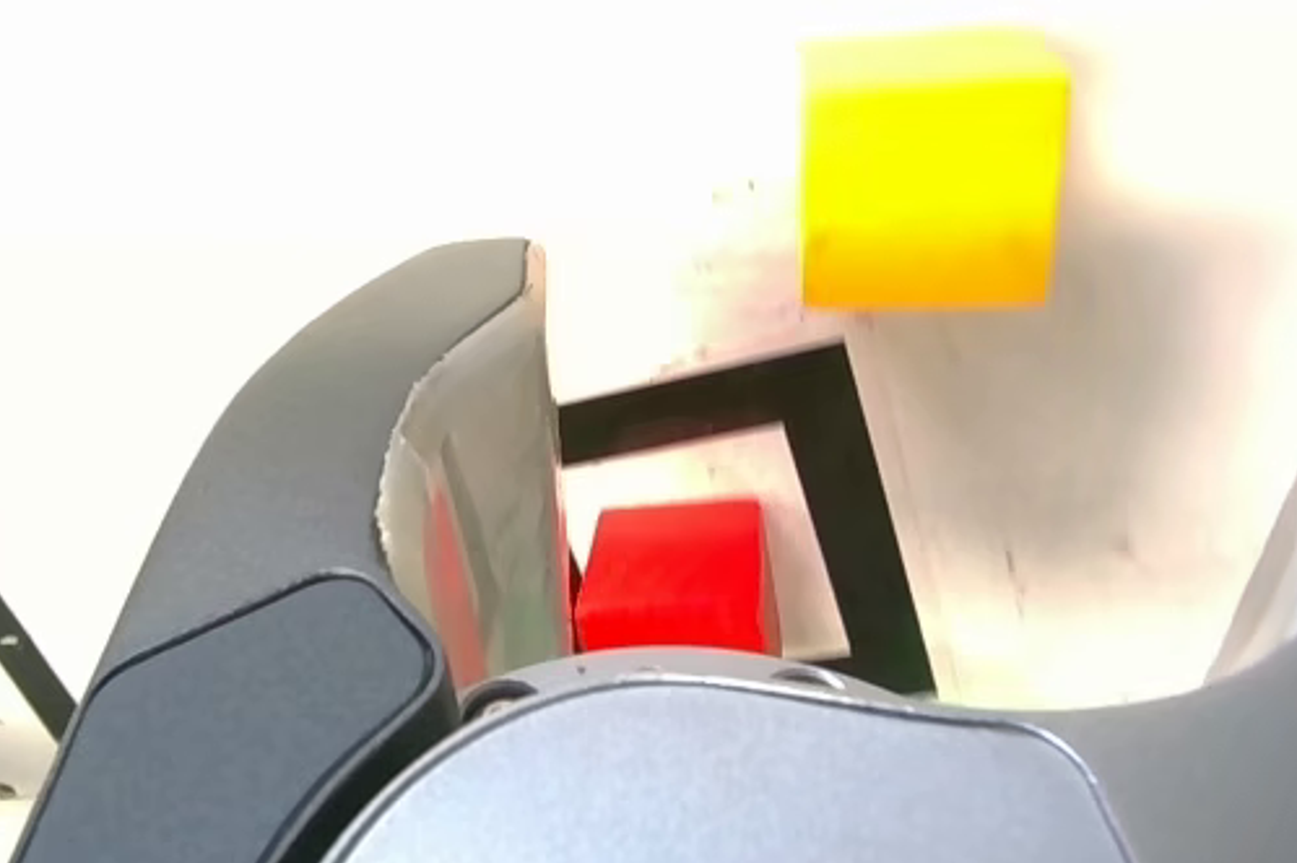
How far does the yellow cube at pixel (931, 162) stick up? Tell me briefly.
I'd say 0.04m.
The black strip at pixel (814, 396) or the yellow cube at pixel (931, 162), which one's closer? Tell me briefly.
The yellow cube, it seems.
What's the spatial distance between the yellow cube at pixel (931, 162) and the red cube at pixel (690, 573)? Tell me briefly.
Approximately 0.11m.
